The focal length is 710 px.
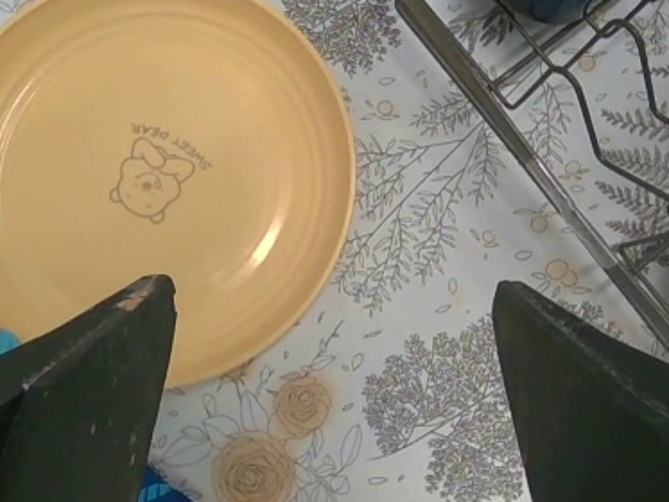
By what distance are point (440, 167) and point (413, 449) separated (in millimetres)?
138

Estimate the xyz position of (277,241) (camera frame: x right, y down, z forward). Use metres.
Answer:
(-0.028, -0.005, 0.343)

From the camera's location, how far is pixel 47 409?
0.088 metres

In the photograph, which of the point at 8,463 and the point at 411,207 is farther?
the point at 411,207

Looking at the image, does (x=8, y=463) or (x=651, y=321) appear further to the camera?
(x=651, y=321)

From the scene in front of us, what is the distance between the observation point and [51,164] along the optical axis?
346mm

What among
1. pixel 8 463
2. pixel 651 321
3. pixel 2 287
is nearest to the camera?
pixel 8 463

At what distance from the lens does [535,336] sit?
0.121 metres

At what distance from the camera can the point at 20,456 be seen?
0.266ft

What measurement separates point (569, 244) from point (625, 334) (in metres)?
0.051

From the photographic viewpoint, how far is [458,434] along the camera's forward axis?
344 millimetres

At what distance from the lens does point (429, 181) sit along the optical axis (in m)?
0.352

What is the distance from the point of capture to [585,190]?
352 mm

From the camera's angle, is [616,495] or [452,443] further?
[452,443]

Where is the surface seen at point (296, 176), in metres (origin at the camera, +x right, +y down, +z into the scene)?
(-0.018, -0.037, 0.345)

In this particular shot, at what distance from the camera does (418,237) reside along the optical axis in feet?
1.150

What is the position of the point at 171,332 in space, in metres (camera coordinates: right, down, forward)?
(-0.035, 0.017, 0.152)

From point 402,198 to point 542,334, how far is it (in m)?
0.238

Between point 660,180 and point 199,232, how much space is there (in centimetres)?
23.3

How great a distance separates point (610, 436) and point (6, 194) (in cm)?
32.4

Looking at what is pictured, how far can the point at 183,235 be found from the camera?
0.345 m

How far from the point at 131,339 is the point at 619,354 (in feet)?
0.259

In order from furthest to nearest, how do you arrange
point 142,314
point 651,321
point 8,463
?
point 651,321
point 142,314
point 8,463
